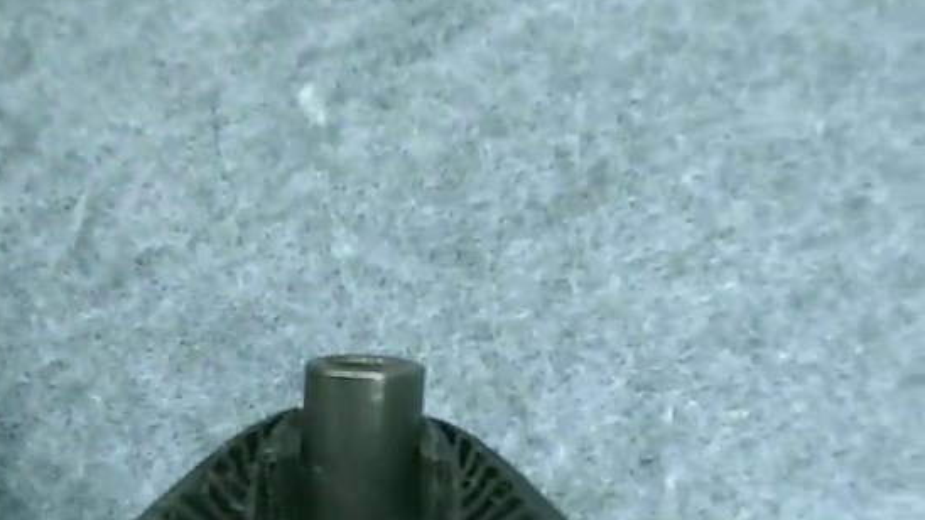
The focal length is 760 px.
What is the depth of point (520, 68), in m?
0.157
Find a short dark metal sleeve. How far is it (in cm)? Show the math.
Location: (360, 399)
Endpoints: (304, 480), (417, 485)
Apparent span = √((417 - 304)² + (485 - 480)²) = 113 px
Physical span ≈ 1.7 cm
Depth = focal length · physical span / apparent span = 760 · 1.7 / 113 = 11.4 cm
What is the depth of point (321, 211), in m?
0.160
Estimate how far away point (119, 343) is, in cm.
16.4
